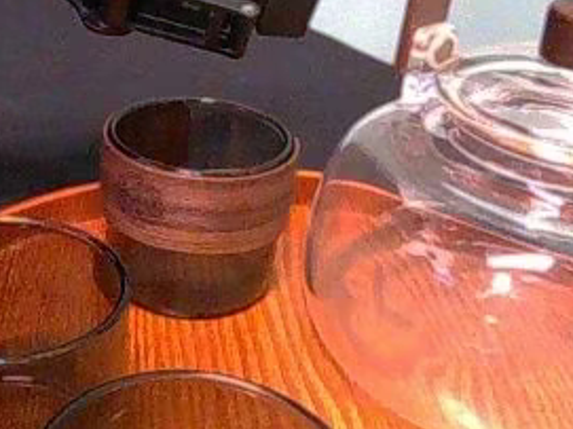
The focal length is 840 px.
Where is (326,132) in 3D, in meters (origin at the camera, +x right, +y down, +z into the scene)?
(0.021, -0.046, 0.483)

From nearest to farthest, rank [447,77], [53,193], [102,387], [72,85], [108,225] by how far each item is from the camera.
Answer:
1. [102,387]
2. [447,77]
3. [108,225]
4. [53,193]
5. [72,85]

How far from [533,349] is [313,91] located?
32.7 cm

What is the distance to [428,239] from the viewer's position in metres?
0.25

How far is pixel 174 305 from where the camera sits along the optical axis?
30.1cm

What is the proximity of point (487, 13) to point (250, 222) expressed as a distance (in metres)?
0.31

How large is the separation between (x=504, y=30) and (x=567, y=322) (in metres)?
0.34

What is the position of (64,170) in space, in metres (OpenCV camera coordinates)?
(-0.110, -0.022, 0.406)

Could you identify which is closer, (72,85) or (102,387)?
(102,387)

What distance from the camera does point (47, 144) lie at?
0.43 meters

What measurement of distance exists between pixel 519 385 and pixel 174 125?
163mm

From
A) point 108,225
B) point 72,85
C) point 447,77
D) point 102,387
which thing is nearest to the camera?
point 102,387

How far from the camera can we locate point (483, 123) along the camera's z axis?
25.3cm

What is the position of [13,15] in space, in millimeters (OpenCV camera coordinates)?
(-208, -152, 624)

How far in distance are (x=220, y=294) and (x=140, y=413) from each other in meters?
0.12

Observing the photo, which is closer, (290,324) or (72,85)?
(290,324)

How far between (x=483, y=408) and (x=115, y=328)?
113 mm

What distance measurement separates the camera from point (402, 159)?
0.867 ft

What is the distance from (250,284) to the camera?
0.31m

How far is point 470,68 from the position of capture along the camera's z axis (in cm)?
27.7

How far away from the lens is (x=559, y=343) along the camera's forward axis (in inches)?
9.37

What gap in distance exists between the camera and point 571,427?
243 mm
